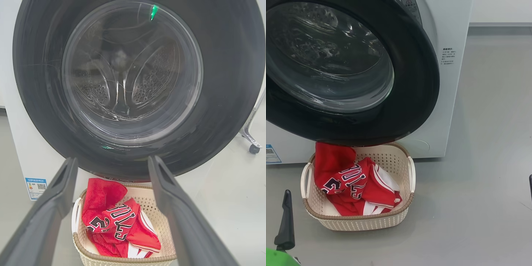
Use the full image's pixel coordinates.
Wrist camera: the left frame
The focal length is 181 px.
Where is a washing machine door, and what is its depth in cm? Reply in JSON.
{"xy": [228, 74], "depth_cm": 31.6}
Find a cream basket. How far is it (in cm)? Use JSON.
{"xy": [149, 200], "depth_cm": 57.5}
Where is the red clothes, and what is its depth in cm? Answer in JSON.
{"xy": [113, 225], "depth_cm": 46.8}
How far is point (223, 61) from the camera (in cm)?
31.3
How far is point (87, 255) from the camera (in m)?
0.363
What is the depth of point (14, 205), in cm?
62.3
